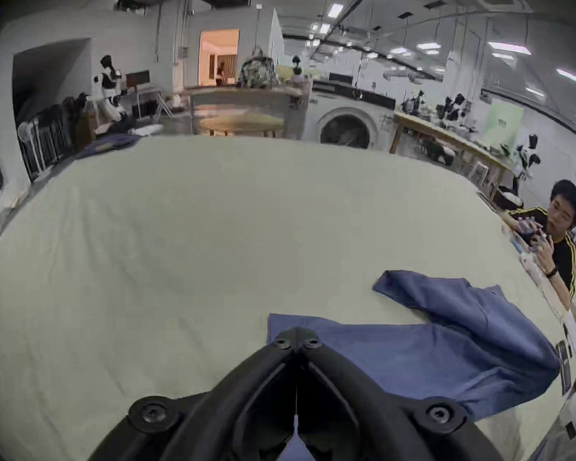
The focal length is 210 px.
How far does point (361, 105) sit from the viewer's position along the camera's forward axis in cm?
111.3

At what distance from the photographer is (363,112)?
3.760ft

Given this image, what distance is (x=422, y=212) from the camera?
1.587 feet

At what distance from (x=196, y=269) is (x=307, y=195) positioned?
11.35 inches

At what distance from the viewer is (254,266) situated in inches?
11.54

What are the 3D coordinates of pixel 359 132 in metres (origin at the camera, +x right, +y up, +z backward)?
(0.486, 0.682, -1.268)

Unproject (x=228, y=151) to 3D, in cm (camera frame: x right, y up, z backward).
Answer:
(-19.5, 25.9, -62.7)

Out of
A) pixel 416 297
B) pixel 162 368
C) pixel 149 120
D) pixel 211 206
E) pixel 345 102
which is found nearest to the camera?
pixel 162 368

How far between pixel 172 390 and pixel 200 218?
282 millimetres

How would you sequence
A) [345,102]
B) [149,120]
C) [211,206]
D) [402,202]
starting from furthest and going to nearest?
[149,120], [345,102], [402,202], [211,206]

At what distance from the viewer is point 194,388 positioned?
0.158 metres

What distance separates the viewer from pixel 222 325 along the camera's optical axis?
0.721 ft

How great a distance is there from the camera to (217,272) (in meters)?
0.275

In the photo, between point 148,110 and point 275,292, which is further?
point 148,110

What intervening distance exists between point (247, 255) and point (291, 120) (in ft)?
4.516

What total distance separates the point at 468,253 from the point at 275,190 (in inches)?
19.60

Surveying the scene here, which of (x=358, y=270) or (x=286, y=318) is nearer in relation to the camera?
(x=286, y=318)

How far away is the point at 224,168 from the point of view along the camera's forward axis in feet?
1.712

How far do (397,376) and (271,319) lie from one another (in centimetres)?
17.3

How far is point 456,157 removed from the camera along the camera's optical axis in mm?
3219

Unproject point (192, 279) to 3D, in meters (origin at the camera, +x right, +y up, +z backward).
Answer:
(-0.133, -0.066, -0.260)

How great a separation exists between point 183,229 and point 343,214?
0.312 meters

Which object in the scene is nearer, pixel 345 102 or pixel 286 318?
pixel 286 318
